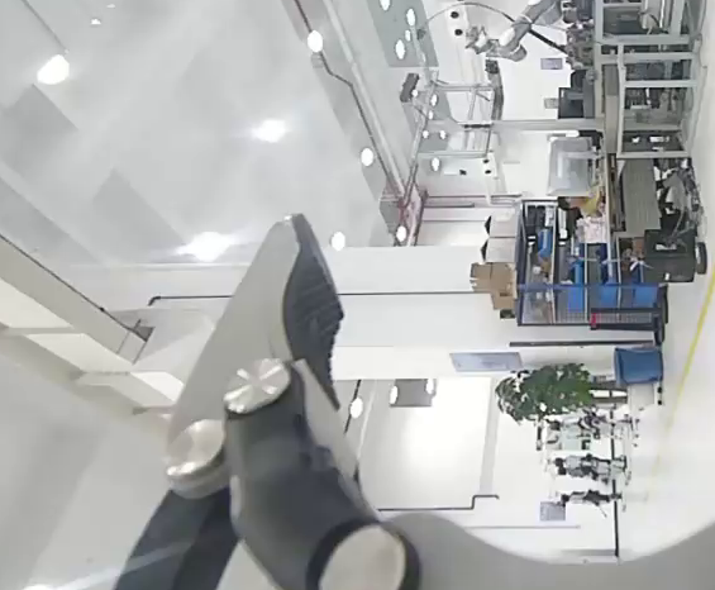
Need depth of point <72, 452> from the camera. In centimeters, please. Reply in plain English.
In this image, the depth of point <72, 452> is roughly 549.3 centimeters.
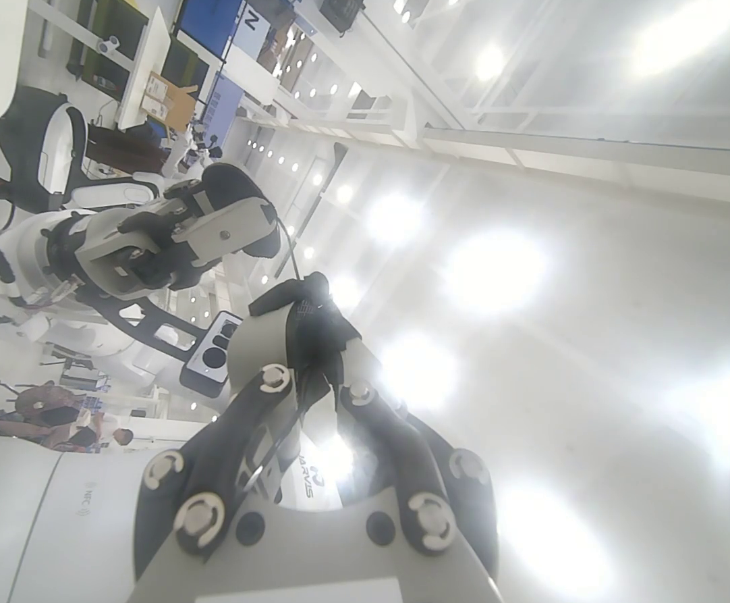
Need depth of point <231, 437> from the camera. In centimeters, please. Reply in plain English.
In this image, the depth of point <231, 437> is roughly 7.0 centimeters.
